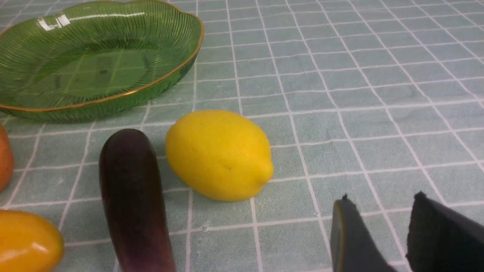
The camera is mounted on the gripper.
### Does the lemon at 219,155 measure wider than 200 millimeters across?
no

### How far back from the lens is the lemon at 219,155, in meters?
0.232 meters

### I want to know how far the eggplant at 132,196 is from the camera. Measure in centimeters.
21.6 centimeters

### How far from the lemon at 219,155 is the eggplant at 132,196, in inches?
2.4 inches

